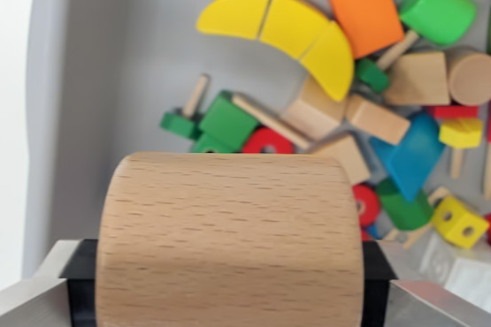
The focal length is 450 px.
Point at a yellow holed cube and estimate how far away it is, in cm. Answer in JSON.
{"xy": [460, 226], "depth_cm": 40.7}
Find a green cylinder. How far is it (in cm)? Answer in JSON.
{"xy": [434, 9], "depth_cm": 34.9}
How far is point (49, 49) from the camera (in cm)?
27.9
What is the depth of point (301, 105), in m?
0.39
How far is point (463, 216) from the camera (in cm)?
40.4
